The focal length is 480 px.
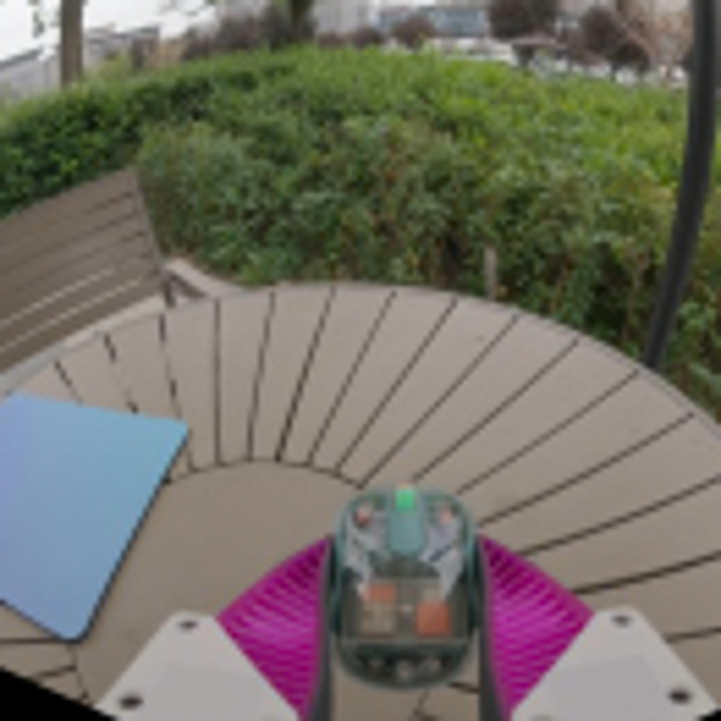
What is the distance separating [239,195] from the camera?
7.430 ft

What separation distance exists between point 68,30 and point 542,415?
16.768 feet

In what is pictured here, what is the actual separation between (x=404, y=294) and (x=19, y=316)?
2.559 feet

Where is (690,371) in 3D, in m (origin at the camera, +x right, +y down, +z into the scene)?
(1.066, 0.035, 1.300)

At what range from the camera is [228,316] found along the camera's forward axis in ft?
1.766

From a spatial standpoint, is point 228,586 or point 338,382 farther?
point 338,382

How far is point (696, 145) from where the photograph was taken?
546mm

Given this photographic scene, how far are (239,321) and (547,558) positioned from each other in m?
0.398

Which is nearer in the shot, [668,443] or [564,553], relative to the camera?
[564,553]

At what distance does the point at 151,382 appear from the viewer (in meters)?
0.445

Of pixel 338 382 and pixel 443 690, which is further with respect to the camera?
pixel 338 382

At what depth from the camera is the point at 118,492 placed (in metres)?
0.325

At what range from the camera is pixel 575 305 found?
4.696 feet

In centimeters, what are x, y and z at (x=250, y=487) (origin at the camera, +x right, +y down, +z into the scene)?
(-8.1, 9.1, 33.4)

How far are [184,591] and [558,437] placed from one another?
0.963 ft

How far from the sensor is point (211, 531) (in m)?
0.304

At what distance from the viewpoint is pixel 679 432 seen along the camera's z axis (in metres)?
0.336

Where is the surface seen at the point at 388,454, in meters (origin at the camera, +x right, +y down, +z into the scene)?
(0.020, 0.069, 0.353)

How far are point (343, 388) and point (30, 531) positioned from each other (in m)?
0.300

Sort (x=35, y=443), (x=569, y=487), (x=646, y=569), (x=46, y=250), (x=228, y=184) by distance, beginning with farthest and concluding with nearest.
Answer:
(x=228, y=184) → (x=46, y=250) → (x=35, y=443) → (x=569, y=487) → (x=646, y=569)

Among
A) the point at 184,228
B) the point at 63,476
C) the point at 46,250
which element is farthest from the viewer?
the point at 184,228

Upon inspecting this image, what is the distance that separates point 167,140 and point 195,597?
108.45 inches

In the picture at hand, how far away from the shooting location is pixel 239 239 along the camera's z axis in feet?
7.547
